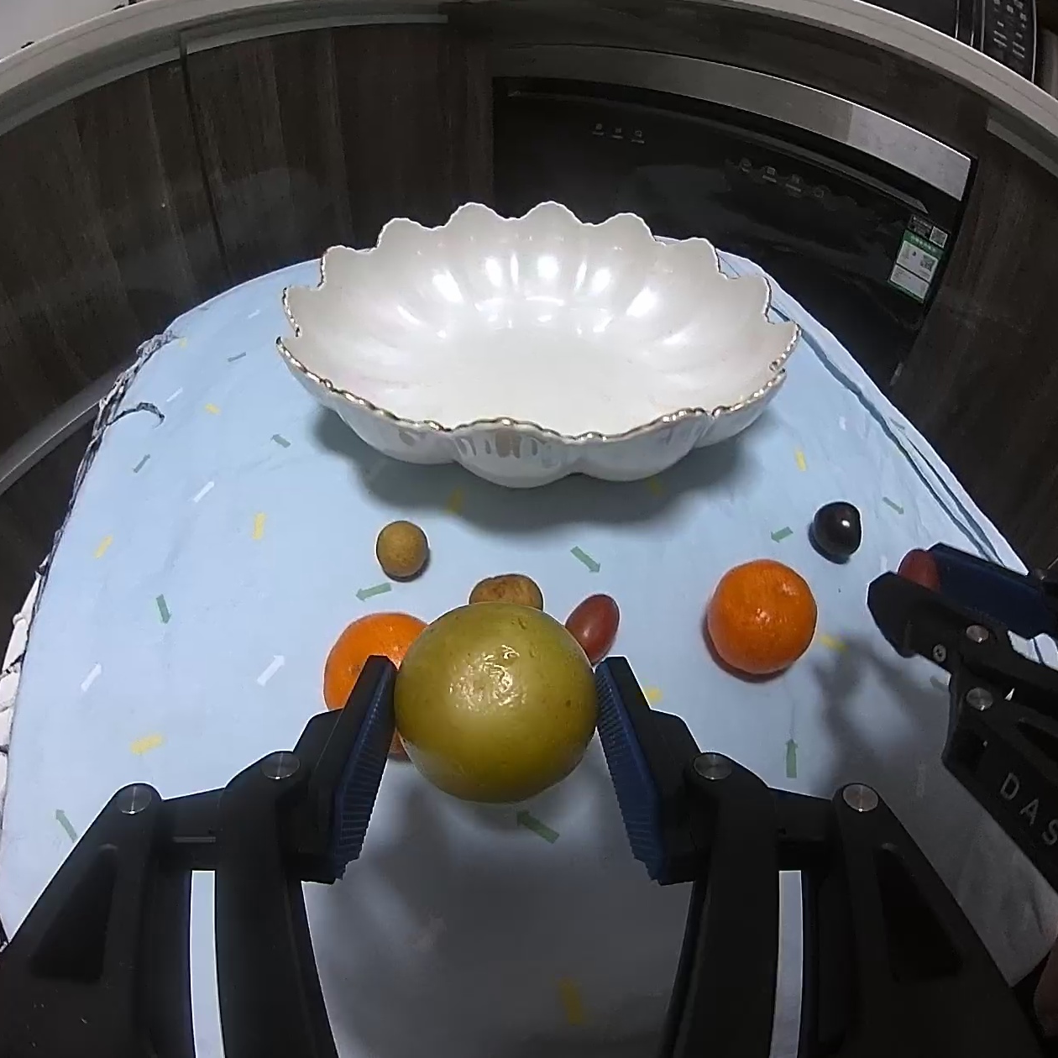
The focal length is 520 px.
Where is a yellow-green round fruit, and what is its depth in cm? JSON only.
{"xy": [494, 688], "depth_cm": 9.7}
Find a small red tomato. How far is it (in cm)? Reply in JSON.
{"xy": [592, 624], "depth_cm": 18.5}
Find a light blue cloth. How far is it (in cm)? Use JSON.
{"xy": [466, 927], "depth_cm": 13.0}
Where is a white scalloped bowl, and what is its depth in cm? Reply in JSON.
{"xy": [541, 347], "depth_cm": 31.7}
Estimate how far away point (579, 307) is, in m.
0.344
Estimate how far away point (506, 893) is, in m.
0.138
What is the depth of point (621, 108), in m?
0.426
